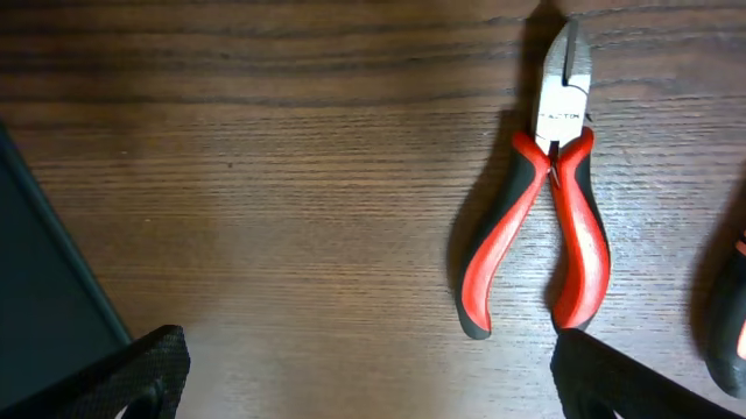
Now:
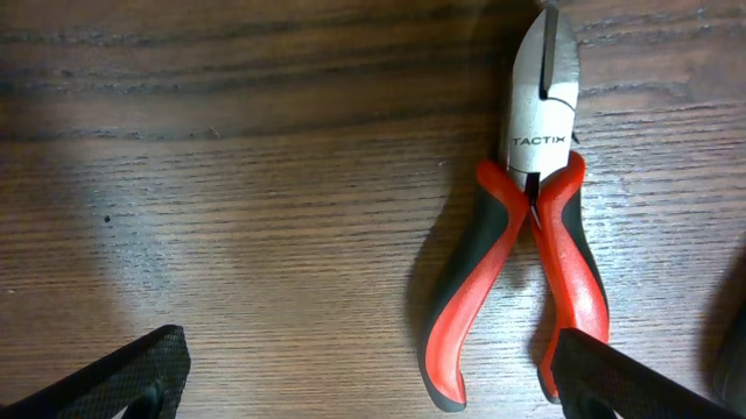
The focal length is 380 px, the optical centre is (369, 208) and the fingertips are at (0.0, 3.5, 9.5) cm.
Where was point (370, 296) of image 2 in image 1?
[421, 240]
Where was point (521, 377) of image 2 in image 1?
[537, 320]
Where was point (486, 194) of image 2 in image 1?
[518, 159]
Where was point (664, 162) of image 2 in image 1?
[659, 140]
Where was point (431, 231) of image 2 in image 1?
[474, 186]
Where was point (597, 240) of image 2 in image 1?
[604, 202]
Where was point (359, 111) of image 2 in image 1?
[428, 90]
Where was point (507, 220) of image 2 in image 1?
[533, 177]
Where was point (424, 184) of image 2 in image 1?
[472, 149]
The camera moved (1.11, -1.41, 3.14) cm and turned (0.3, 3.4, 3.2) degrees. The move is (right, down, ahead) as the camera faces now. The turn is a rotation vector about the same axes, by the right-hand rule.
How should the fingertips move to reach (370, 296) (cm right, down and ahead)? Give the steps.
Same point in image 1: (421, 240)
Lens distortion: small
Without the rotation = (421, 240) rotated by (-0.3, -3.4, -3.2) degrees = (400, 239)
Parallax in y = 239 - 296 = -57 px
Pixels from centre = 239 - 208 = 31 px
Depth = (focal length * move down - pixels from centre * move ahead) / parallax = (380 * (-1.41) - 31 * 3.14) / (-57) = (-535.8 - 97.34) / (-57) = -633.14 / (-57) = 11.1 cm
Right of the camera = (x - centre x) * depth / focal length = (370 - 369) * 11.1 / 380 = 0.0 cm
Down from the camera = (y - centre y) * depth / focal length = (296 - 208) * 11.1 / 380 = 2.6 cm
From the fingertips = (right, down, depth) - fingertips = (0.0, 2.6, 11.1) - (0.0, 3.5, 9.5) = (0.0, -0.9, 1.6) cm
Would the fingertips close on that exact spot? no
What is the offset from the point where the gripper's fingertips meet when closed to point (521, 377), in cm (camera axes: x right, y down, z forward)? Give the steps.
Same point in image 1: (537, 320)
Lens distortion: small
Without the rotation = (537, 320) rotated by (-0.3, -3.4, -3.2) degrees = (517, 311)
Parallax in y = 311 - 377 = -66 px
Pixels from centre = 311 - 208 = 103 px
Depth = (focal length * move down - pixels from centre * move ahead) / parallax = (380 * (-1.41) - 103 * 3.14) / (-66) = (-535.8 - 323.42) / (-66) = -859.22 / (-66) = 13.0 cm
Right of the camera ≈ 5.3 cm
Down from the camera ≈ 5.9 cm
From the fingertips = (right, down, depth) - fingertips = (5.3, 5.9, 13.0) - (0.0, 3.5, 9.5) = (5.3, 2.4, 3.5) cm
Would the fingertips close on that exact spot? no
